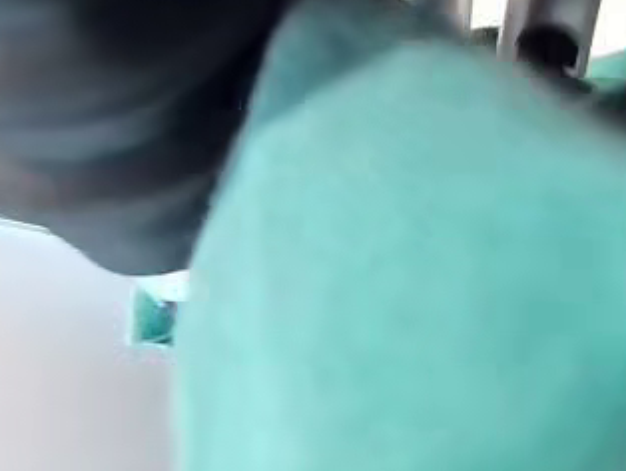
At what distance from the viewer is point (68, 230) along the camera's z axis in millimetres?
95

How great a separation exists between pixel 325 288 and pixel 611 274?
0.086 ft

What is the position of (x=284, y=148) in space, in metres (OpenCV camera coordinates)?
(-0.003, -0.010, 0.070)

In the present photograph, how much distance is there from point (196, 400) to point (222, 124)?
0.108ft

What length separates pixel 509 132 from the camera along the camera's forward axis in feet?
0.199

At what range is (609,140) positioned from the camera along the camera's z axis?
5.9 cm

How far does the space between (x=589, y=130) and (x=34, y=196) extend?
0.070 meters

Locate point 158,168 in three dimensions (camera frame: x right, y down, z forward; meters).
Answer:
(-0.019, -0.008, 0.080)

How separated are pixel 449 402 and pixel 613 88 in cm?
6.1

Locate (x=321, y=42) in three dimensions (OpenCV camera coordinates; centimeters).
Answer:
(0.1, -2.2, 7.2)

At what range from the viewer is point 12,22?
59mm

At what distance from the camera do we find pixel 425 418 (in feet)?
0.177

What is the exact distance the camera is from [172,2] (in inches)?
2.43

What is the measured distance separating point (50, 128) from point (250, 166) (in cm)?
2.3

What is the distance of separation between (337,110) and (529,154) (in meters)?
0.021

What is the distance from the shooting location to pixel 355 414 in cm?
5.6

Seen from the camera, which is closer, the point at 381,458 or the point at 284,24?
the point at 381,458

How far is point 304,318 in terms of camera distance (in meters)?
0.062

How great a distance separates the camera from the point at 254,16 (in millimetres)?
68
